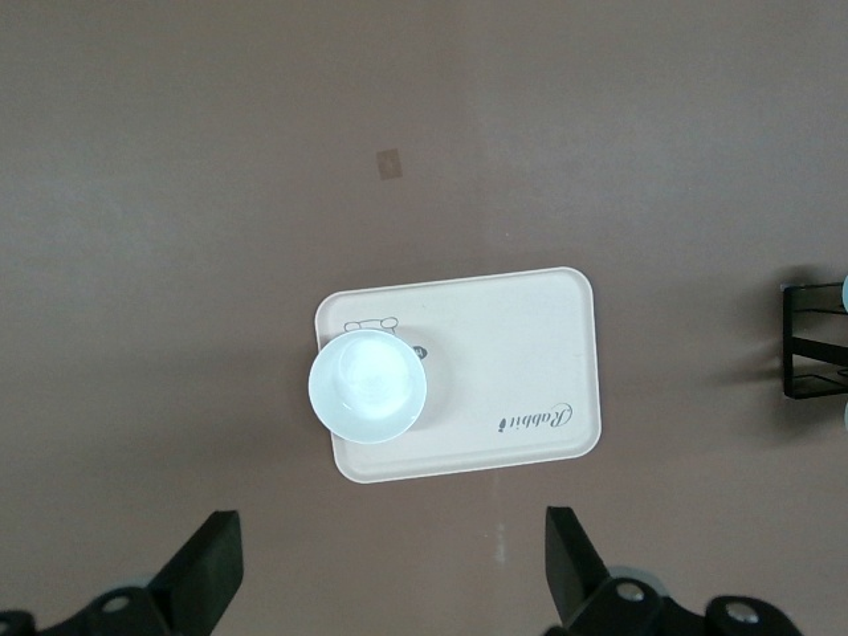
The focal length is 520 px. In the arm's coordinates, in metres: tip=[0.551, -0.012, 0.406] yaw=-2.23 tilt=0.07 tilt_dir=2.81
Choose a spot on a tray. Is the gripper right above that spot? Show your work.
Tray: at (505, 341)
Going straight down, the gripper lands at: (410, 323)
Gap right in the picture: about 0.105 m
Gap up in the picture: about -0.023 m
Picture right, in the arm's axes = (cos(yaw), sin(yaw)) = (cos(-2.23), sin(-2.23)) = (-0.612, -0.790)
Picture up, in the arm's axes = (-sin(yaw), cos(yaw)) = (0.790, -0.612)
Move = gap right * picture right + gap up * picture up = 0.105 * (-0.612, -0.790) + (-0.023) * (0.790, -0.612) = (-0.082, -0.069) m
New position = tip + move = (0.551, -0.012) + (-0.082, -0.069) = (0.469, -0.081) m
Distance to move = sqrt((-0.082)^2 + (-0.069)^2) = 0.107 m
Lined up (within 0.02 m)? 0.107 >= 0.02, so no
